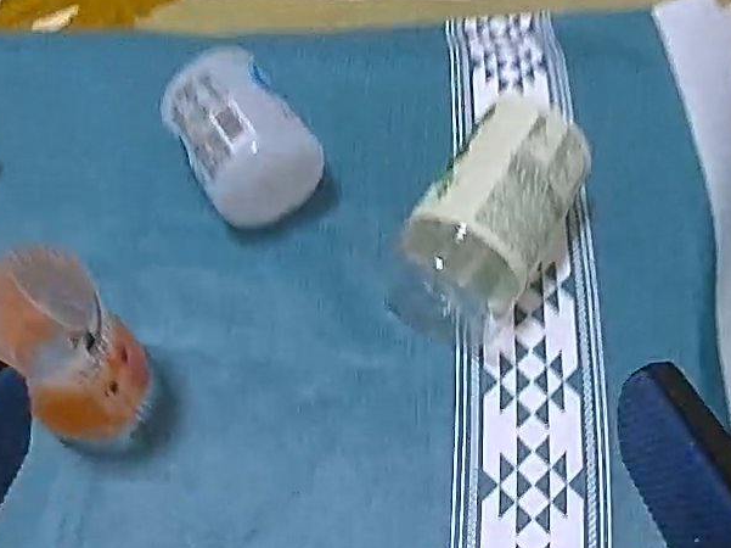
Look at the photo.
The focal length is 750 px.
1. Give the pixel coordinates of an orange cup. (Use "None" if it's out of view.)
67,352
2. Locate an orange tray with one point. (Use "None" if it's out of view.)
None
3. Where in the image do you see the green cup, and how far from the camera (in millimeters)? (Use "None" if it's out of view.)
493,218, 314 mm
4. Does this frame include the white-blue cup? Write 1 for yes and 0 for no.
1
